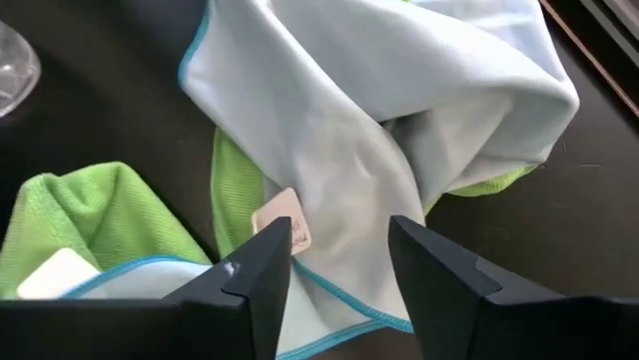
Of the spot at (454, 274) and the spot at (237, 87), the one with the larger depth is the spot at (237, 87).
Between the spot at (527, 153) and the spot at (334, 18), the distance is 13 centimeters.
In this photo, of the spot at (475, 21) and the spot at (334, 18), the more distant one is the spot at (475, 21).
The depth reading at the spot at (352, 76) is 18 centimeters.
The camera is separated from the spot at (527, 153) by 18 centimeters.
